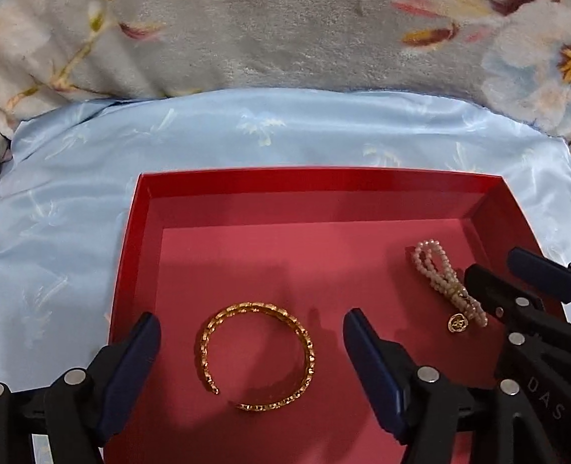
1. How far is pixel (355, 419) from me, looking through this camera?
around 13.7 centimeters
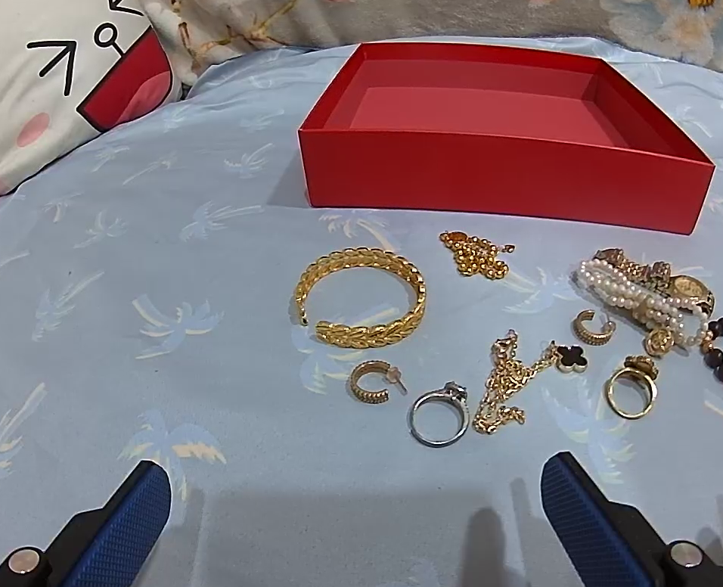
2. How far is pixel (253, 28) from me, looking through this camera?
around 54.3 centimeters
